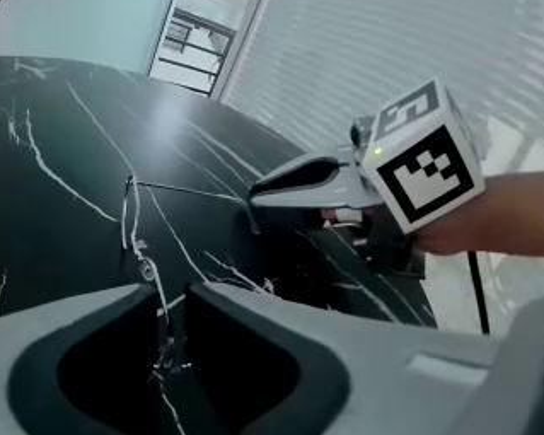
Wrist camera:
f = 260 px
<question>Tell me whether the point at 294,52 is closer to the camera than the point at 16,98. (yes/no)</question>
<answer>No.</answer>
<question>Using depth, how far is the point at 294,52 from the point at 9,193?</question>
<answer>~29.1 inches.</answer>
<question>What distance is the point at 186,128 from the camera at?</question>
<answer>~14.6 inches.</answer>
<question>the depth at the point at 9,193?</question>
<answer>~4.9 inches.</answer>
